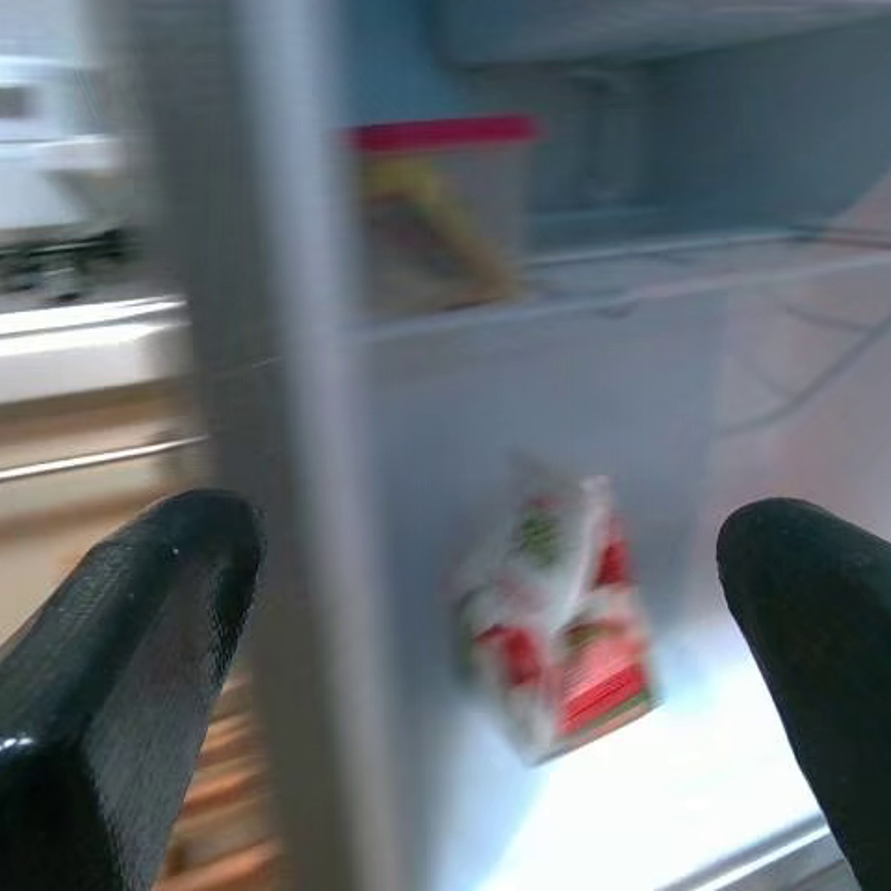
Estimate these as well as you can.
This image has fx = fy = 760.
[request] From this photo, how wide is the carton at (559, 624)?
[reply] 3.3 inches.
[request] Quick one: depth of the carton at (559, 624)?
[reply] 12.6 inches.
